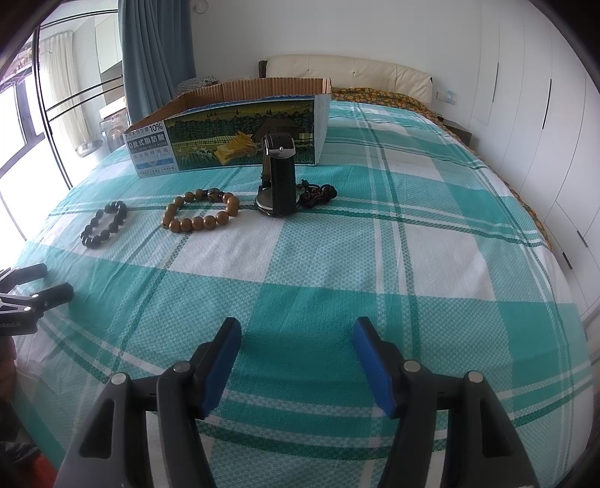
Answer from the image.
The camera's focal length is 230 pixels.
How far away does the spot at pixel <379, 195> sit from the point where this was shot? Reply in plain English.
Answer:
The spot at pixel <379, 195> has a depth from the camera of 21 centimeters.
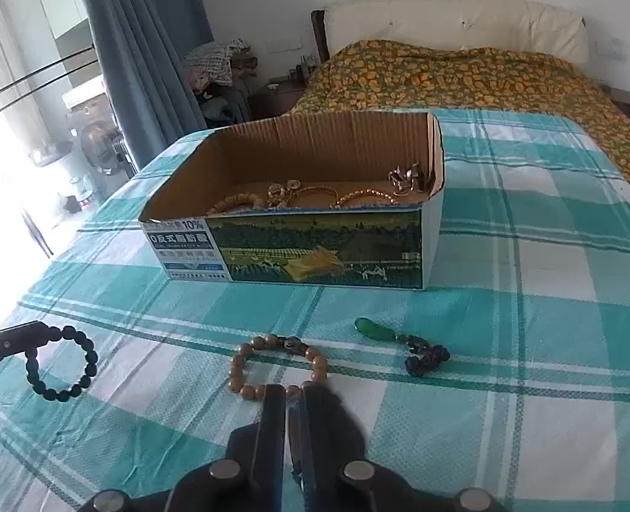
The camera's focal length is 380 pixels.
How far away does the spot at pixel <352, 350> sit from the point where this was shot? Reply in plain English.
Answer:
The spot at pixel <352, 350> has a depth from the camera of 27 centimeters.
